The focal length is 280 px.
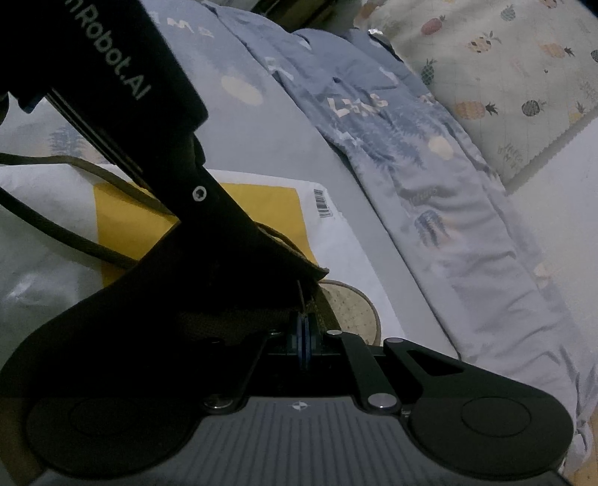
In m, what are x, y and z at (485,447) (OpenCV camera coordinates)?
(0.036, 0.037, 0.035)

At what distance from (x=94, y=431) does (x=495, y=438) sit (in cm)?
8.1

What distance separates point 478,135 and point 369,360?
40.54 inches

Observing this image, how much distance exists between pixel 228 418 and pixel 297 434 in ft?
0.049

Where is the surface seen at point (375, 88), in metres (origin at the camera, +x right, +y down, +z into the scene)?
(0.231, -0.496, 0.712)

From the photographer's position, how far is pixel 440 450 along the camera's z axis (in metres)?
0.037

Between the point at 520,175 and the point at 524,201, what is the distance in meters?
0.092

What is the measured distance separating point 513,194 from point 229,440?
105.8 centimetres

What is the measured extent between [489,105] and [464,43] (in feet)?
0.912

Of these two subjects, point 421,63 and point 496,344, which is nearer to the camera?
point 496,344

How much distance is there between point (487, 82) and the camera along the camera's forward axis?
69.4 cm

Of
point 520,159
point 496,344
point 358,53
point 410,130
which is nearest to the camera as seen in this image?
point 496,344

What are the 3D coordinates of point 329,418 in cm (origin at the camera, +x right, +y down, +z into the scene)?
(0.7, 3.5, 5.1)

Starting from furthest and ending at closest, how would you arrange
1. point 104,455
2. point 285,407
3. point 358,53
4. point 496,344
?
point 358,53, point 496,344, point 285,407, point 104,455

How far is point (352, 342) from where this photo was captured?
0.089 metres

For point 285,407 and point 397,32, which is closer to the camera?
point 285,407

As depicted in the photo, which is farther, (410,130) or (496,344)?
(410,130)

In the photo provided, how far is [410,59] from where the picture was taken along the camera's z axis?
33.00 inches

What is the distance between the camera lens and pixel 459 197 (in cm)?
56.9

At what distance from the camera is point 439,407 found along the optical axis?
5.0cm

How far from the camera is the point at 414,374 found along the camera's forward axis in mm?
65

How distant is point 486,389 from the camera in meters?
0.053

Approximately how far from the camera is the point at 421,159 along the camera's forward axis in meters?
0.567
